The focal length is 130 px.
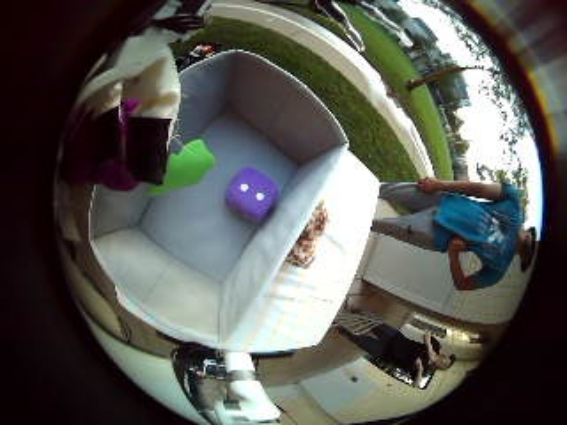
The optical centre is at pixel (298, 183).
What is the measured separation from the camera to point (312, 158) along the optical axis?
10.42 inches

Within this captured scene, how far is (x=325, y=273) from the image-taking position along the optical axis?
13.98 inches

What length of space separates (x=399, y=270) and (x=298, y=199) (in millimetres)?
1852

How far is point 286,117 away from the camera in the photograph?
0.21 metres

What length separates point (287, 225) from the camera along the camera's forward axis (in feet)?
0.55

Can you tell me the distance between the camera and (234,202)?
19.1 cm

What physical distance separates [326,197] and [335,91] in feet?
5.74

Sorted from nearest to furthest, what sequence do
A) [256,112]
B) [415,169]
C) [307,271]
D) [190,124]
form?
[190,124]
[256,112]
[307,271]
[415,169]

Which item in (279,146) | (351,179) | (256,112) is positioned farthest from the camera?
(351,179)

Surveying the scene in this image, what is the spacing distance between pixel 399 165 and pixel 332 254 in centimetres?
261.8

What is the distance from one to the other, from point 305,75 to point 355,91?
3.001ft

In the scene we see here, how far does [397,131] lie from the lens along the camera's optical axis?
2178 mm

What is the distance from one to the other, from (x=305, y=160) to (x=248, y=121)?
152 millimetres

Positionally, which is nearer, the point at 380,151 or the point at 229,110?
the point at 229,110

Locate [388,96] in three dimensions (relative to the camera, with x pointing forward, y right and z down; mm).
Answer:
(2054, 2013, -2127)

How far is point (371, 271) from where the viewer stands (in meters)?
1.52

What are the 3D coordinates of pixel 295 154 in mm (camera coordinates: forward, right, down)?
(287, -2, -88)

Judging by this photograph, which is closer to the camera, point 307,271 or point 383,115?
point 307,271

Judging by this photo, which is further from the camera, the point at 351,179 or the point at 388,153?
the point at 388,153

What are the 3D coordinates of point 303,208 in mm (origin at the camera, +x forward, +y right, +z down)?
(163, 10, 16)

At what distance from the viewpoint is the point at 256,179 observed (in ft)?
0.66

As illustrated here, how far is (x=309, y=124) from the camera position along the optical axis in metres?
0.20

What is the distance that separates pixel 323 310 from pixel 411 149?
3836 mm
